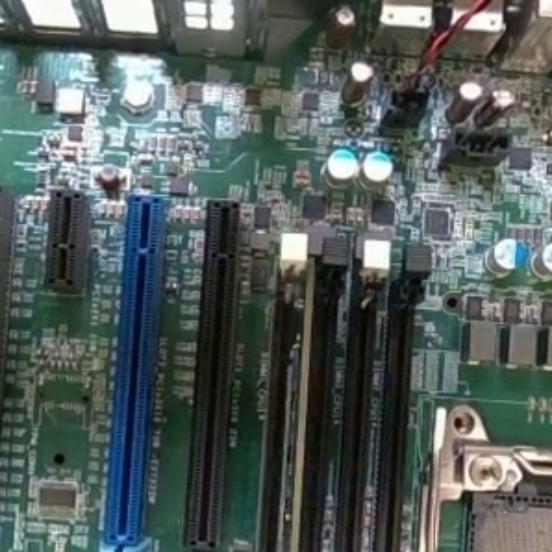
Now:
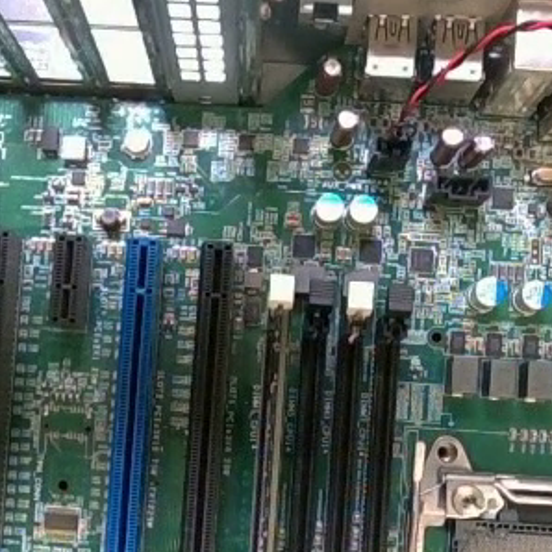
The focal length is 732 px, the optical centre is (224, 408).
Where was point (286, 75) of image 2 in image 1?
[292, 30]
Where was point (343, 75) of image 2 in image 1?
[356, 25]
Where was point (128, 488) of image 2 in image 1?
[130, 460]
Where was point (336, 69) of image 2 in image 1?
[349, 18]
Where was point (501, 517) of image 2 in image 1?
[519, 490]
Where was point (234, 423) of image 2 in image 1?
[241, 392]
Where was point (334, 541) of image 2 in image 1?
[346, 516]
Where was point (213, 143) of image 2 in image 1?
[218, 98]
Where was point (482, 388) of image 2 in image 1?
[500, 355]
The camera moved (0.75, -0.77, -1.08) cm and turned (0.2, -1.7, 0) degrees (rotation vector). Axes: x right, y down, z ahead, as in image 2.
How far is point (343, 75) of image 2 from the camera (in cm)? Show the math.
In image 1: (356, 25)
Lens distortion: small
With the camera's turn undone = (356, 25) rotated by (-0.2, 1.7, 0) degrees = (378, 26)
Disparity in y = 26 − 75 = -49 px
Pixels from centre = 26 − 408 = -382 px
Depth = (focal length × move down − pixels from centre × move ahead) ÷ disparity = (732 × (-0.77) − (-382) × (-1.08)) ÷ (-49) = (-563.64 − 412.56) ÷ (-49) = -976.2 ÷ (-49) = 19.9 cm
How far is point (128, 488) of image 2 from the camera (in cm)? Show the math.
In image 1: (130, 460)
Lens distortion: small
With the camera's turn undone = (130, 460) rotated by (-0.2, 1.7, 0) degrees = (152, 462)
Disparity in y = 462 − 488 = -26 px
Pixels from centre = 462 − 408 = 54 px
Depth = (focal length × move down − pixels from centre × move ahead) ÷ disparity = (732 × (-0.77) − 54 × (-1.08)) ÷ (-26) = (-563.64 − (-58.32)) ÷ (-26) = -505.32 ÷ (-26) = 19.4 cm
